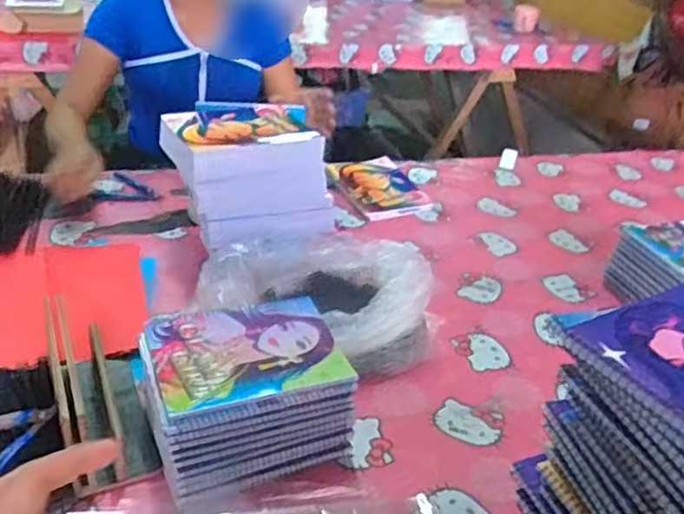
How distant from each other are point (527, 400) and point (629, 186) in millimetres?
851

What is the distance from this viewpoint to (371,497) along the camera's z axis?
73.0 cm

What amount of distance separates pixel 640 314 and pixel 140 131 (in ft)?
3.96

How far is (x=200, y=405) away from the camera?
66.0 centimetres

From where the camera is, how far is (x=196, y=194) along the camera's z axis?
3.180 ft

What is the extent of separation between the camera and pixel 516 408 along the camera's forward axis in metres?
0.85

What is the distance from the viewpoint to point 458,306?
3.439 feet

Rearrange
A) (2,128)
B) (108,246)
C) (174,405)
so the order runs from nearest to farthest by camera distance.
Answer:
1. (174,405)
2. (108,246)
3. (2,128)

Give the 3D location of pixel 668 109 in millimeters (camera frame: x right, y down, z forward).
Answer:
(1185, -534, 2436)

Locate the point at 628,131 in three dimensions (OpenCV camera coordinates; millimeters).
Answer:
(1131, -496, 2656)

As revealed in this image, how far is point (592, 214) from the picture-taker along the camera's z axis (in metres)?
1.39

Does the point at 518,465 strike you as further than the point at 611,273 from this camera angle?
No

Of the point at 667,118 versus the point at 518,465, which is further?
the point at 667,118

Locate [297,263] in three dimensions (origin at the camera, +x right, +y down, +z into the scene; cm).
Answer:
(-6.7, 1.0, 101.0)

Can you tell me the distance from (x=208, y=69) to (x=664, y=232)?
37.38 inches

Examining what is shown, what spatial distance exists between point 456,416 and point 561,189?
794 mm

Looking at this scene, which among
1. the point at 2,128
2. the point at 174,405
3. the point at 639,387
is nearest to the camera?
the point at 639,387

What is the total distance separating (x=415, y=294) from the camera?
907 millimetres

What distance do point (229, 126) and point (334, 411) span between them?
487 millimetres

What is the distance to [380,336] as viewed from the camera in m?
0.86

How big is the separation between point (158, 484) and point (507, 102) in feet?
7.88

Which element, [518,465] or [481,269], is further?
[481,269]

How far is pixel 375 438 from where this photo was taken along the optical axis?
0.80 metres
